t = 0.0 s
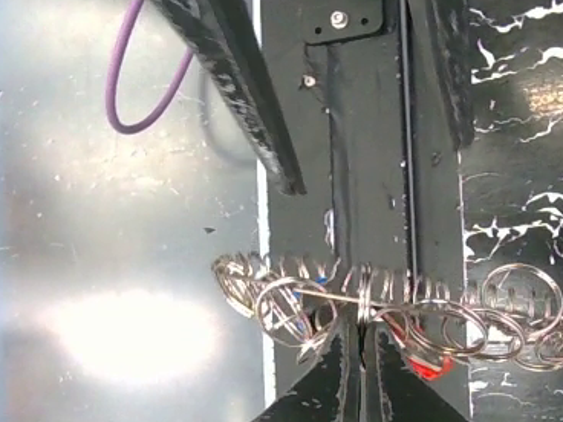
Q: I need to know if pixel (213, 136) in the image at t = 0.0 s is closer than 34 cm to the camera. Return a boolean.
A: False
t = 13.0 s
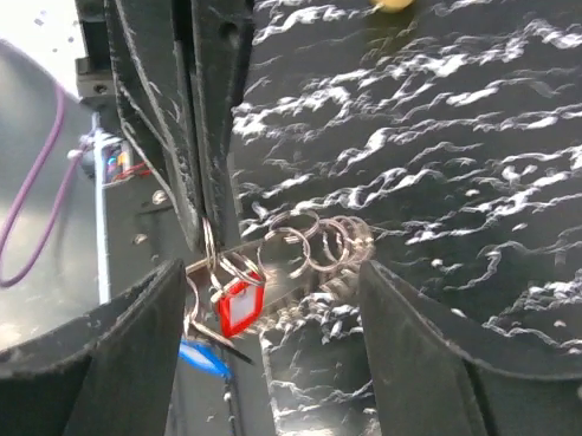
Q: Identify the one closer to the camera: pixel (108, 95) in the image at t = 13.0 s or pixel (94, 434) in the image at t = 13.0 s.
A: Pixel (94, 434) in the image at t = 13.0 s
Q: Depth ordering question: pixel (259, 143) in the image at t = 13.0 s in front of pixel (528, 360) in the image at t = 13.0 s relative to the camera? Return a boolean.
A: False
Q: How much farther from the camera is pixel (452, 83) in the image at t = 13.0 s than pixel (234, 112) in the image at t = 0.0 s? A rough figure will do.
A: 43 cm
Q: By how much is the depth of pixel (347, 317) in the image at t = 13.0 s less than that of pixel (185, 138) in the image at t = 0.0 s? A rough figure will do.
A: 8 cm
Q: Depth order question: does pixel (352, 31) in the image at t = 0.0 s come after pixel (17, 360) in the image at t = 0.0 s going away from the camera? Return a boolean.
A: False
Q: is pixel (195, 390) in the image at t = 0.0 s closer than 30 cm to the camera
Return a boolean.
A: False
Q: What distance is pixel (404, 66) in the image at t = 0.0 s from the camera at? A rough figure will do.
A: 47 cm
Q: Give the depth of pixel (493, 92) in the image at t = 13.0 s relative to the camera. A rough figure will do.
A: 55 cm
